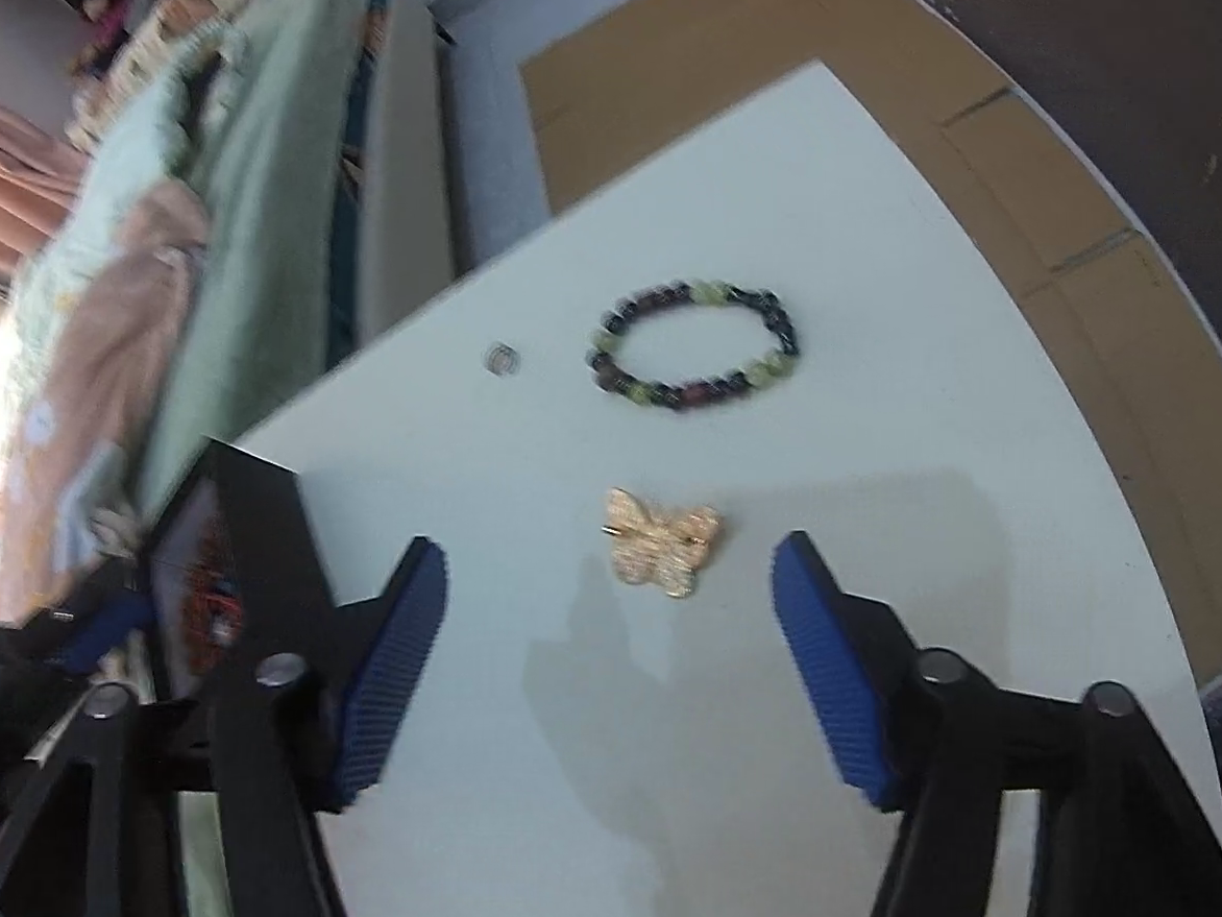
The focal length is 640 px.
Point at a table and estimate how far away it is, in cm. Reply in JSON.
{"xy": [815, 246], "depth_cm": 21.3}
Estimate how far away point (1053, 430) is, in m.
0.147
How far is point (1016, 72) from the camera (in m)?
0.646
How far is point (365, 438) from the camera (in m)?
0.303
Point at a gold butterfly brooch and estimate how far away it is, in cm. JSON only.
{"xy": [661, 540], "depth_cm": 20.1}
